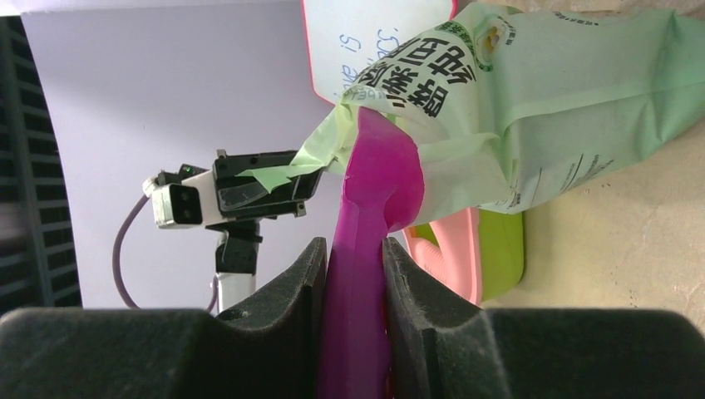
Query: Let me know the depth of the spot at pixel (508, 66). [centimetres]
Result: 21.9 cm.
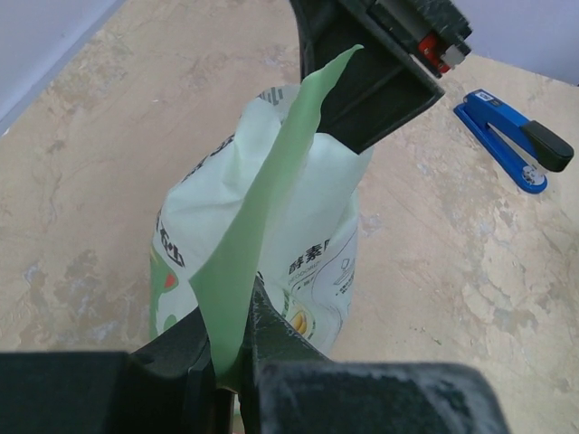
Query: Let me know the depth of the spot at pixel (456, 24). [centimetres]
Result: 16.1 cm.
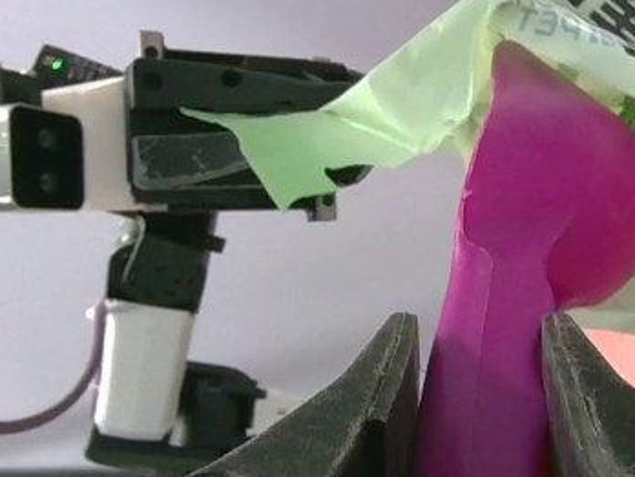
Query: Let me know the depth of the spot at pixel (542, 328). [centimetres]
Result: 12.6 cm.
